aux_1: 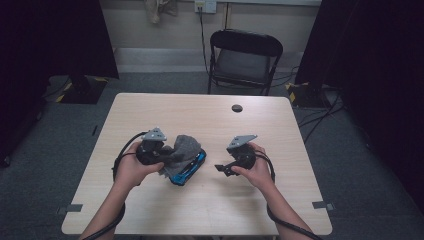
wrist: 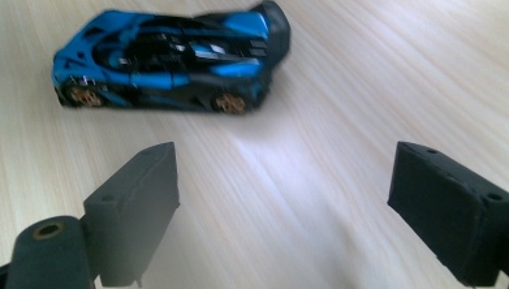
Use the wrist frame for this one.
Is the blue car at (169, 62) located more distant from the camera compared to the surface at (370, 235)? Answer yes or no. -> Yes
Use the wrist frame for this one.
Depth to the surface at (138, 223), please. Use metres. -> Around 0.062 m
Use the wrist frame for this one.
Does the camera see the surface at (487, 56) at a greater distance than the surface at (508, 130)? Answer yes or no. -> Yes
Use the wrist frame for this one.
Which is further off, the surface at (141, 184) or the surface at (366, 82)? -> The surface at (366, 82)
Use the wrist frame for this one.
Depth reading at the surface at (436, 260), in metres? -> Around 0.128 m
